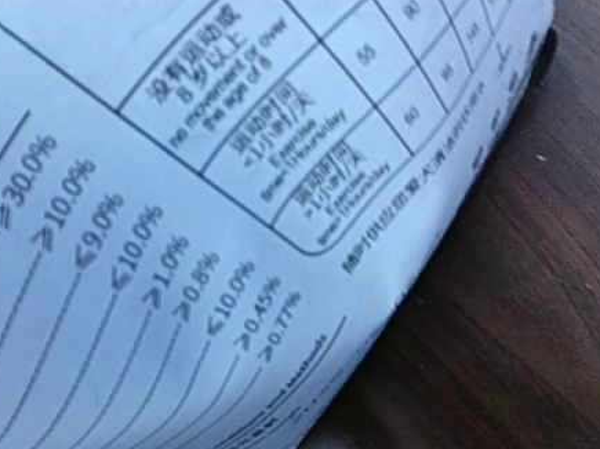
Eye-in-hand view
**Question:** depth from camera for the spot at x=15, y=79
Tell me briefly.
**Answer:** About 0.046 m from the camera.

**Question:** depth from camera for the spot at x=585, y=11
Tell me briefly.
**Answer:** About 0.170 m from the camera.

**Question:** depth from camera for the spot at x=468, y=420
Tell me briefly.
**Answer:** About 0.139 m from the camera.

**Question:** depth from camera for the spot at x=258, y=227
Tell me briefly.
**Answer:** About 0.078 m from the camera.

